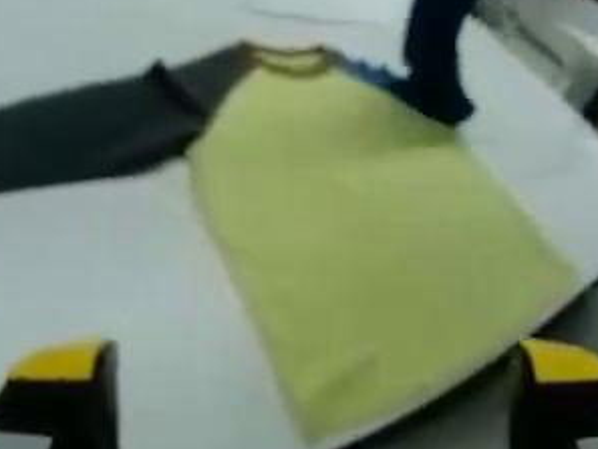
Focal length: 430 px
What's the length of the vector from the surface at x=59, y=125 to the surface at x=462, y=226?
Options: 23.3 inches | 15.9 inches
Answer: 15.9 inches
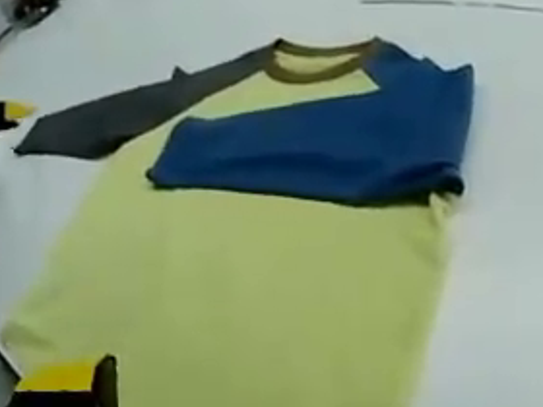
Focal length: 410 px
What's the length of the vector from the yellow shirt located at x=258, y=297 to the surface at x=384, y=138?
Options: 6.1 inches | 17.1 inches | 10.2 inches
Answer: 6.1 inches
